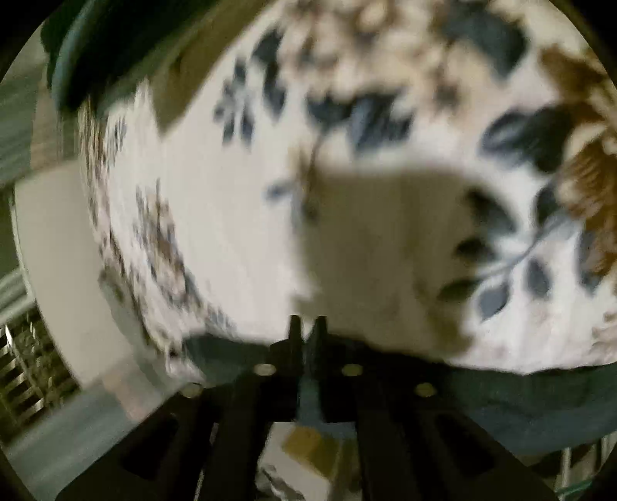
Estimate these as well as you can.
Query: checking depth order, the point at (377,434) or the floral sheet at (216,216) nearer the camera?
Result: the point at (377,434)
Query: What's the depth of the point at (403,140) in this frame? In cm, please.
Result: 7.9 centimeters
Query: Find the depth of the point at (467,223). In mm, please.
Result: 79 millimeters
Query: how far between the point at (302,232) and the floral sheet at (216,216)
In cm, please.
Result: 7.6 centimeters
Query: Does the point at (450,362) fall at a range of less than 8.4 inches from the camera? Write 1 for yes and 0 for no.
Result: 1
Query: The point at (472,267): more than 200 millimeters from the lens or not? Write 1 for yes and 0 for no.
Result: 0
